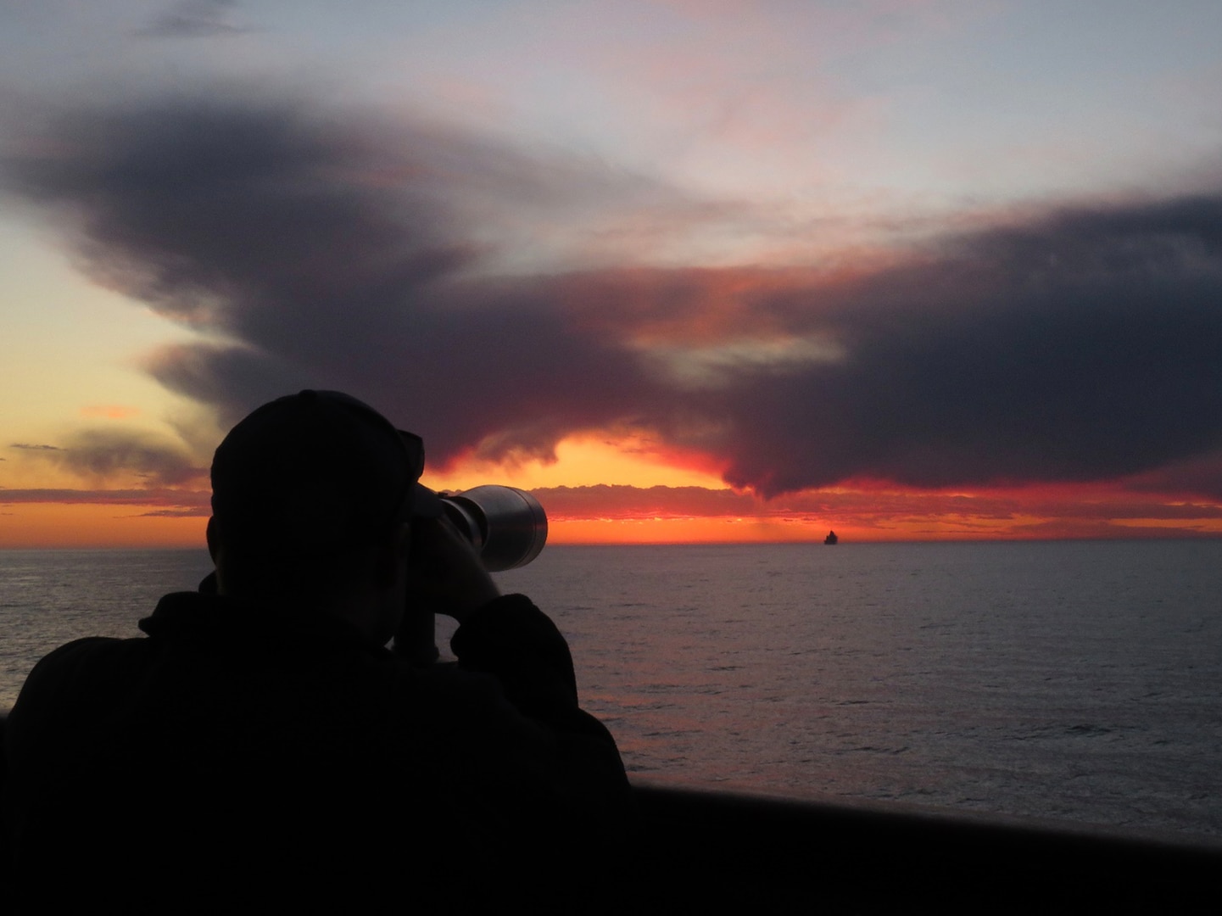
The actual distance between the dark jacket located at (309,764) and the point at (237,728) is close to 6.6 cm.
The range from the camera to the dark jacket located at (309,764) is 103.9 cm.
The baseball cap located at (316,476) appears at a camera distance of 111.2 cm.
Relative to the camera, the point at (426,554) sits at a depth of 130.3 cm.
